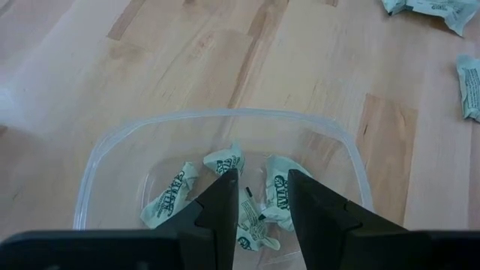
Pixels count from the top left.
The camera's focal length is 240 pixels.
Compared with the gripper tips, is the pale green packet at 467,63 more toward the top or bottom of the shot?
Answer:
The pale green packet at 467,63 is nearer the top of the shot than the gripper tips.
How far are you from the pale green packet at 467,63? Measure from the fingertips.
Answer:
Around 22.5 cm, I'd say.
